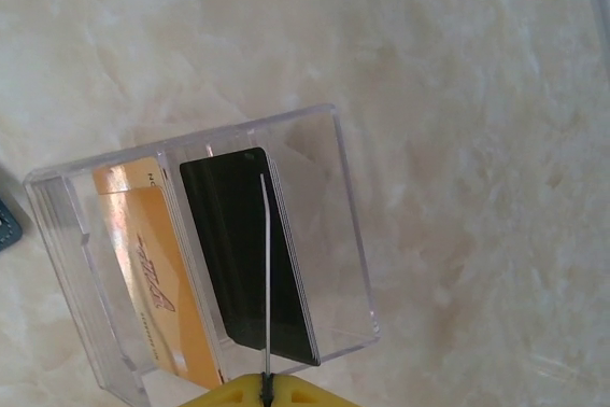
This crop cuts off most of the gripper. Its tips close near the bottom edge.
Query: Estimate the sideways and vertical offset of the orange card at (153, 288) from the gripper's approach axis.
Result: 4.7cm to the left, 2.3cm down.
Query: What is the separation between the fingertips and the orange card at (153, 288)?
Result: About 9.6cm.
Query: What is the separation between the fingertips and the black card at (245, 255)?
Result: About 8.0cm.
